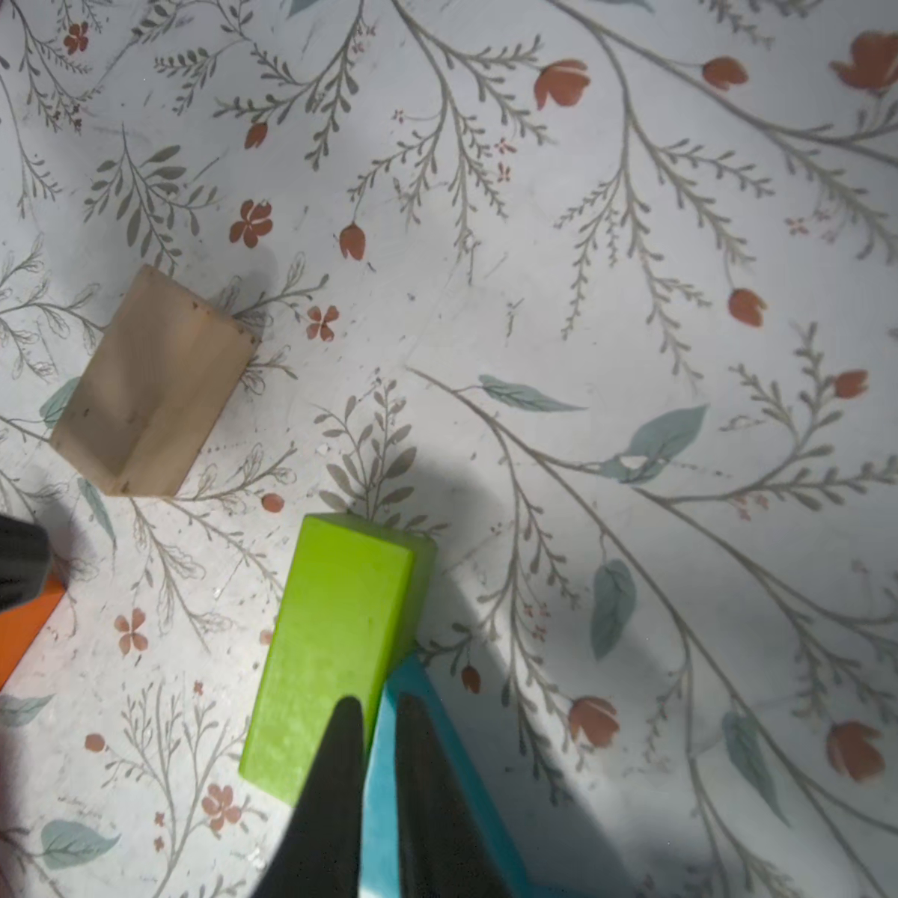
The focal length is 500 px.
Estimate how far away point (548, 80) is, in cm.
15.1
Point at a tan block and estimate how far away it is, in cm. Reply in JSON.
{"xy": [173, 353], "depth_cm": 14.3}
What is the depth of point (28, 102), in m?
0.217
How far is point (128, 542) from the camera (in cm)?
17.3
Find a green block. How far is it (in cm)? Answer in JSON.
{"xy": [357, 584], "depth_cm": 11.7}
